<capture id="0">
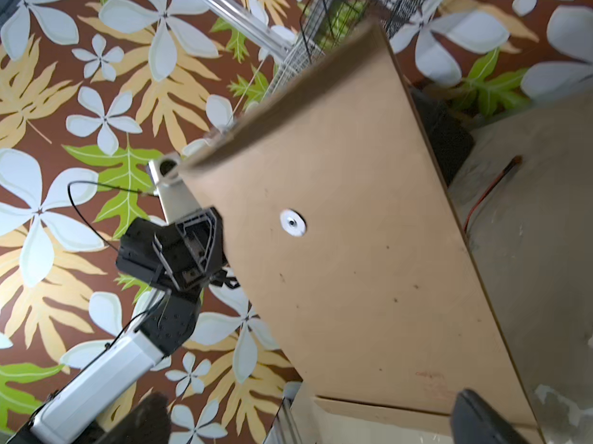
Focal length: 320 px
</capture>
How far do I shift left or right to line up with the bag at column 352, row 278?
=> right by 3.4 centimeters
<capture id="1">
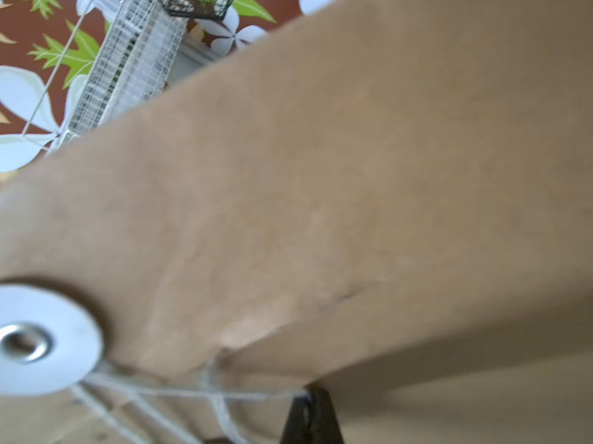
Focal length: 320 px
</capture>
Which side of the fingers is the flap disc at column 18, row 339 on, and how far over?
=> left by 6.0 centimeters
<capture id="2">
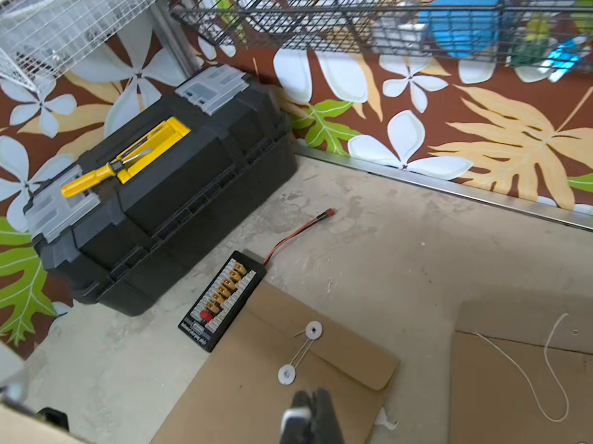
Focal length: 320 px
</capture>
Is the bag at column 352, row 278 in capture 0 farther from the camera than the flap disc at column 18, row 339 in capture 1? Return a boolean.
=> true
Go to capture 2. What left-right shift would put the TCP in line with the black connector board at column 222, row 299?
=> left by 13.5 centimeters
